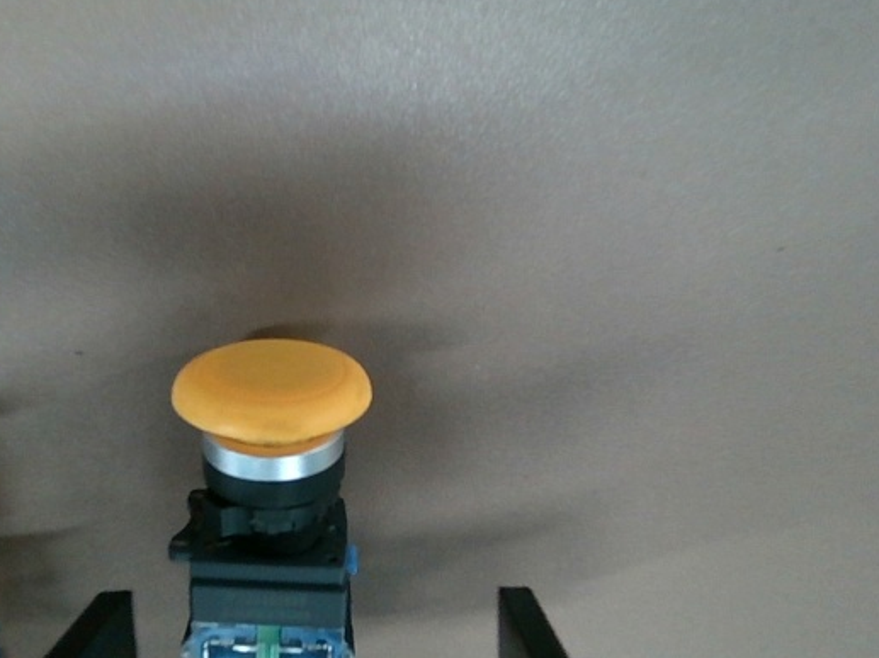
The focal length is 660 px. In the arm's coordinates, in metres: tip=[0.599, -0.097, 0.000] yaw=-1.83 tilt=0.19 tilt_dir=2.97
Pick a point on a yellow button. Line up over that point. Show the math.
Yellow button: pixel (271, 397)
Going straight down, the gripper lands at: (316, 604)
Error right in the image ≈ -0.006 m
Error up in the image ≈ 0.062 m
Image right, in the arm's axes = (cos(yaw), sin(yaw)) = (cos(-1.83), sin(-1.83)) = (-0.256, -0.967)
Image up, in the arm's axes = (-sin(yaw), cos(yaw)) = (0.967, -0.256)
Move = error right × image right + error up × image up = -0.006 × (-0.256, -0.967) + 0.062 × (0.967, -0.256) = (0.061, -0.010) m
New position = tip + move = (0.599, -0.097) + (0.061, -0.010) = (0.660, -0.107) m
Length of the move = √(0.061² + (-0.010)²) = 0.062 m
Lined up already (within 0.02 m)? 0.062 ≥ 0.02, so no
